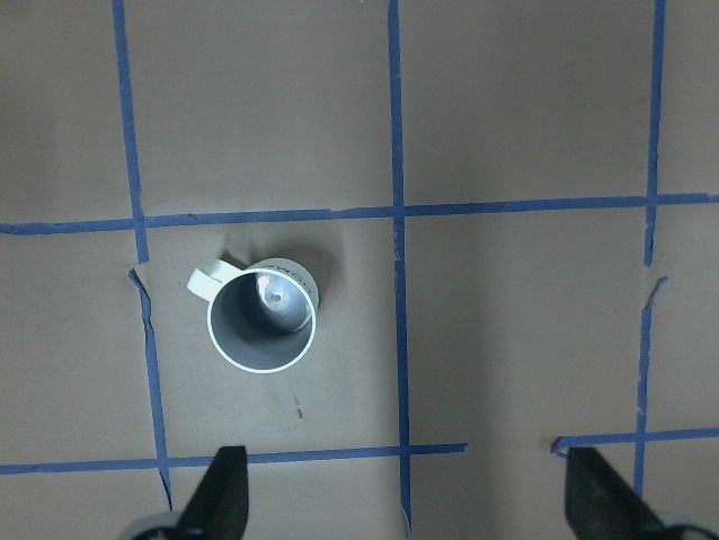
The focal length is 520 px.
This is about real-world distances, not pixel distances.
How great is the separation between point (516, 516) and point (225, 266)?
388 millimetres

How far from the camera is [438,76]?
1.548 feet

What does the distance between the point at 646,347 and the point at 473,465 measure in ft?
0.679

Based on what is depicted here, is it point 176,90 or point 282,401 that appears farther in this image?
point 282,401

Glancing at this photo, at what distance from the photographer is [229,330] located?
0.442 m

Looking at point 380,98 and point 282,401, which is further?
point 282,401

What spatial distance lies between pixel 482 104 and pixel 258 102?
0.203 m

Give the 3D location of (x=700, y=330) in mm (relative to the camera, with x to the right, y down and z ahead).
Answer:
(337, 60, 513)

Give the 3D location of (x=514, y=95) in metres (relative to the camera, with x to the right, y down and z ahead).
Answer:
(0.141, -0.159, 0.476)

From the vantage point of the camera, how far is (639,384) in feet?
1.705

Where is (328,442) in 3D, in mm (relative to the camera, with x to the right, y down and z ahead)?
(-31, 172, 521)

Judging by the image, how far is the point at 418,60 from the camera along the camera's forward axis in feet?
1.540

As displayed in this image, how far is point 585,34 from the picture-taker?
0.469 metres

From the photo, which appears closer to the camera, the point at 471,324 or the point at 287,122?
the point at 287,122

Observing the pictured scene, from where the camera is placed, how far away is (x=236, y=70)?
467 mm

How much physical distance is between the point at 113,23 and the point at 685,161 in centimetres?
53.6

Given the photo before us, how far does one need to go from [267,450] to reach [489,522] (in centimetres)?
24.0

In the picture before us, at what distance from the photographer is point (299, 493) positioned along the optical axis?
52.8 cm

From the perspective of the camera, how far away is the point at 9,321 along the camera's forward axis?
495mm

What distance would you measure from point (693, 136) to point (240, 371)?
0.483 metres

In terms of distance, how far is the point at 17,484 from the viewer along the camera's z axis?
0.519m
